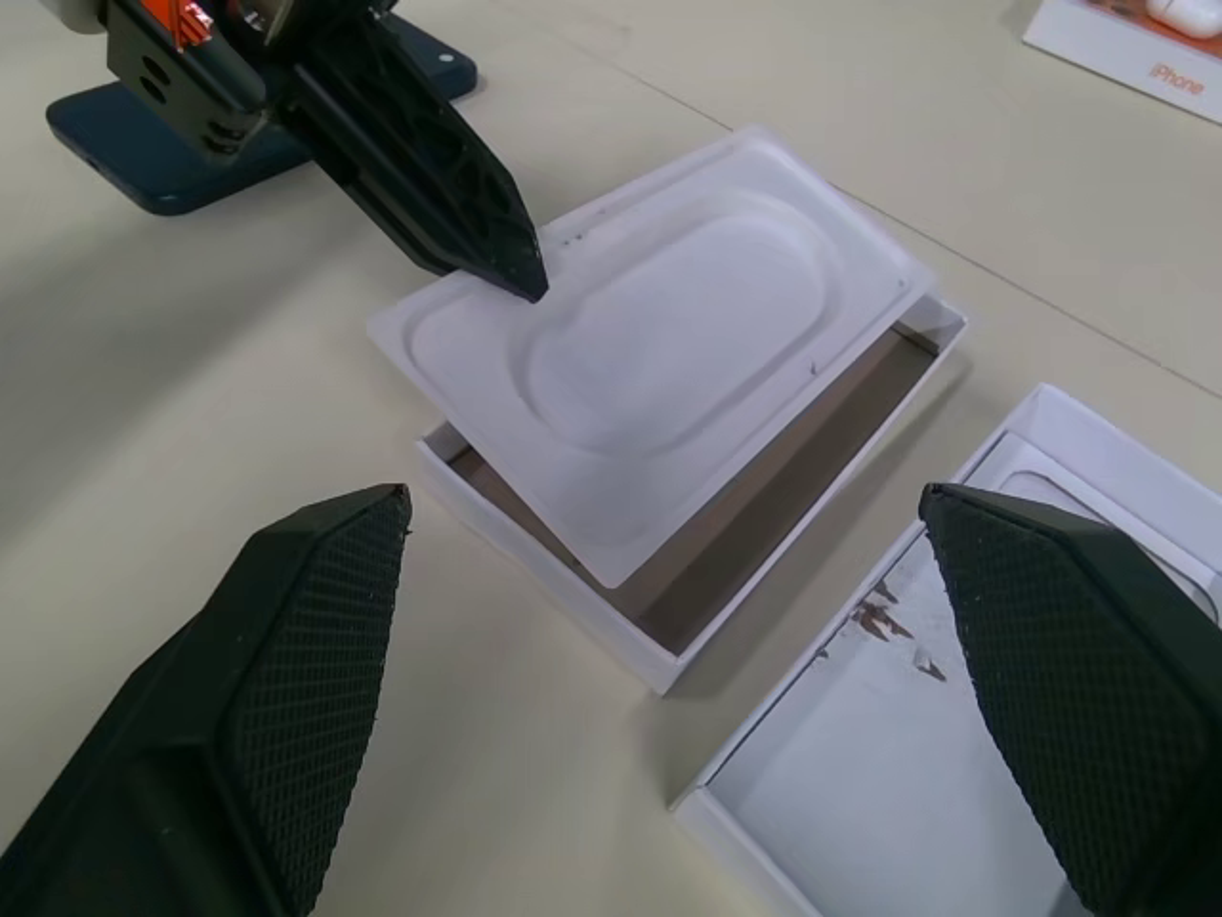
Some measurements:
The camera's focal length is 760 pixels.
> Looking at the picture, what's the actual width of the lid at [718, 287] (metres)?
The breadth of the lid at [718, 287] is about 0.085 metres.
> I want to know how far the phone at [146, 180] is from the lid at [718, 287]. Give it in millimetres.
The straight-line distance between the phone at [146, 180] and the lid at [718, 287] is 200 millimetres.
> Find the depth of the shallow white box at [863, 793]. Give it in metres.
The shallow white box at [863, 793] lies at roughly 0.167 metres from the camera.
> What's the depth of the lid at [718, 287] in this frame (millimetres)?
The distance between the lens and the lid at [718, 287] is 226 millimetres.
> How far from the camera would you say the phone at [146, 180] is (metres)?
From where the picture was taken, the phone at [146, 180] is about 0.258 metres away.
